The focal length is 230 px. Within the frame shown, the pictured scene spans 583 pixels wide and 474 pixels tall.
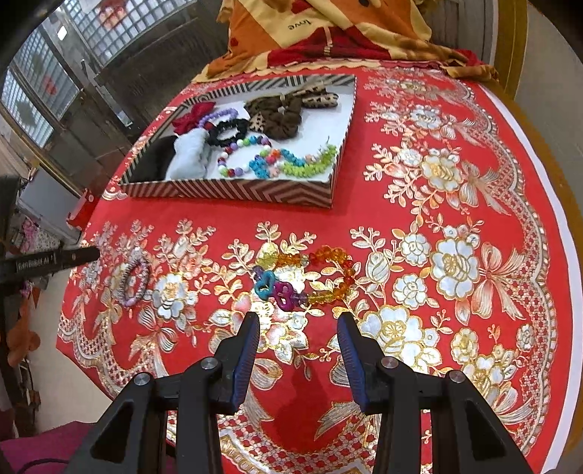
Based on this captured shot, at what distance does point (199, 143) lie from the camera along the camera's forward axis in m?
0.26

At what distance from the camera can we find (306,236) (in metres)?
0.20

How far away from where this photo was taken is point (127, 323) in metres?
0.20

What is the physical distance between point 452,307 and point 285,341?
133mm

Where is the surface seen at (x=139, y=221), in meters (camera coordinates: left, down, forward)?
(0.216, -0.028, 0.278)

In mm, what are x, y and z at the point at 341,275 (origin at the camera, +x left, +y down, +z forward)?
(-39, 30, 177)

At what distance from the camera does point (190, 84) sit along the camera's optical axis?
520 millimetres

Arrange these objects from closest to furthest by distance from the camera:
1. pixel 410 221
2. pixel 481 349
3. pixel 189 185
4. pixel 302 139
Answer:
pixel 481 349, pixel 410 221, pixel 189 185, pixel 302 139

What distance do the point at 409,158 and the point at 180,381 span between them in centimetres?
26.7

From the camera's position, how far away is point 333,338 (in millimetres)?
155

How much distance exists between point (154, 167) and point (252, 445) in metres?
0.35

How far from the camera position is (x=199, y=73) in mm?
727

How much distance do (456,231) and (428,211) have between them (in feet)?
0.10

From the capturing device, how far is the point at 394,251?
175mm

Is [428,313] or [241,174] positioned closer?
[428,313]

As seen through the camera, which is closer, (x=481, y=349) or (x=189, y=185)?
(x=481, y=349)

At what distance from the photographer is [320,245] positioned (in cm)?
19.5
